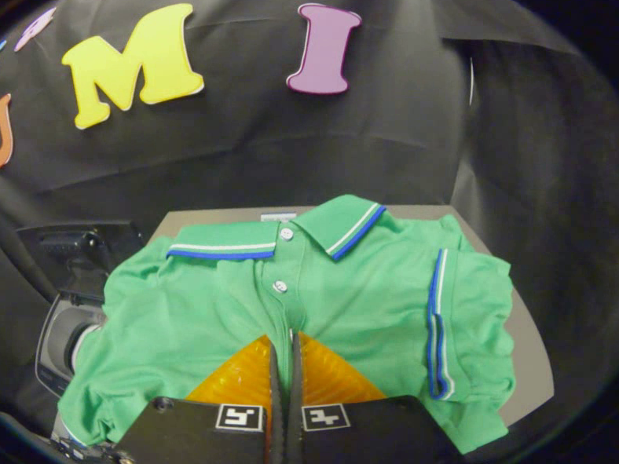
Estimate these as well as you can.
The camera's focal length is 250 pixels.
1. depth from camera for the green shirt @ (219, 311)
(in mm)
Roughly 148mm from the viewpoint.
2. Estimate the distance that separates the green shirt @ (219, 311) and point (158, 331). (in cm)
That's roughly 4.6cm.
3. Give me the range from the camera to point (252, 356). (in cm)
Maybe 10.3cm.
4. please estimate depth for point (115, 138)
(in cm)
44.6cm from the camera.
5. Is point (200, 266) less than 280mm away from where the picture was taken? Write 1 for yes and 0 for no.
1
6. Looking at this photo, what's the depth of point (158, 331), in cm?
Depth: 12.9cm.
